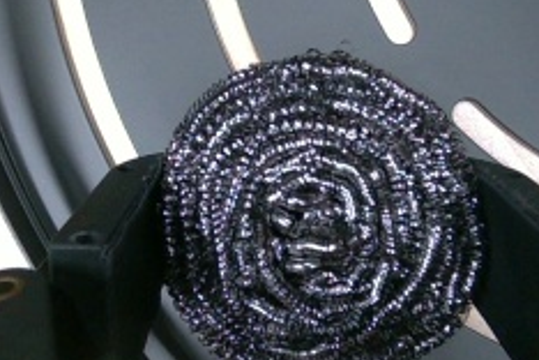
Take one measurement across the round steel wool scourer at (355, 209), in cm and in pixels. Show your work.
True size ≈ 5.1 cm
Edge pixels: (169, 245), (472, 187)
Size in pixels = sqrt((472 - 169)^2 + (245 - 187)^2) = 309 px
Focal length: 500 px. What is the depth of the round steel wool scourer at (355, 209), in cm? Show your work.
Depth = focal length * true size / size in pixels = 500 * 5.1 / 309 = 8.3 cm
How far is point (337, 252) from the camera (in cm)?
7.9
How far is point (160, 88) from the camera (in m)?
0.14
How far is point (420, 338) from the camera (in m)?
0.08
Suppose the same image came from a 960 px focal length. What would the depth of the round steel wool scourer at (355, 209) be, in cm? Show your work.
Depth = focal length * true size / size in pixels = 960 * 5.1 / 309 = 15.8 cm
